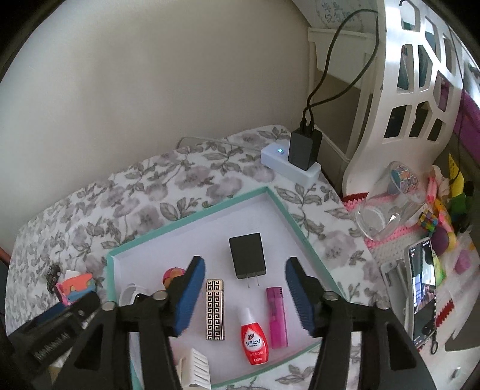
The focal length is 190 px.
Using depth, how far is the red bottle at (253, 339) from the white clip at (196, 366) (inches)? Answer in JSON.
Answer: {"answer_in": 2.8}
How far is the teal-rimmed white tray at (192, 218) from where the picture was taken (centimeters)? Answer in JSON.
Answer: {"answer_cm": 27.3}
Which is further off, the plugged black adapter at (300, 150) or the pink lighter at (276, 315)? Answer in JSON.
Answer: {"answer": "plugged black adapter"}
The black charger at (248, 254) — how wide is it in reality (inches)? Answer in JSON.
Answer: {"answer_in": 1.5}
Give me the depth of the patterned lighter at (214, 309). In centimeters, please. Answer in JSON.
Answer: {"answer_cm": 19.8}
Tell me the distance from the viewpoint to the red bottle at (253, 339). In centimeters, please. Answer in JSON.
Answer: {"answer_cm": 17.0}
